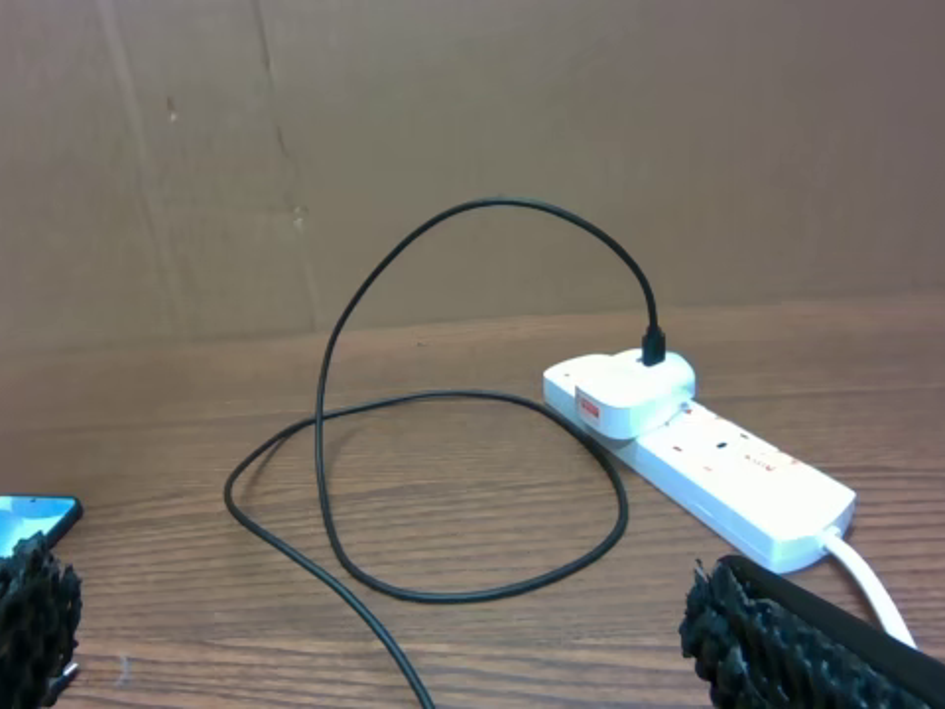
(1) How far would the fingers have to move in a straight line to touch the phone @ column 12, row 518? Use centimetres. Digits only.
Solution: 41.4
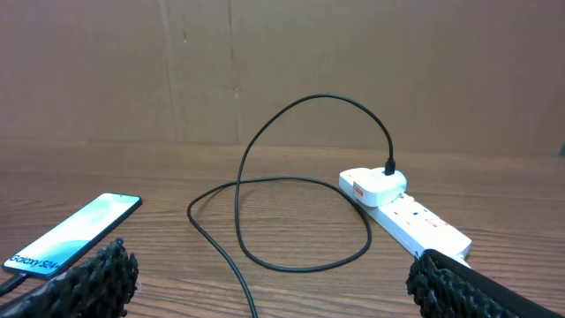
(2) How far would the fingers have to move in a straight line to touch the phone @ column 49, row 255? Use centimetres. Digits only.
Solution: 37.8
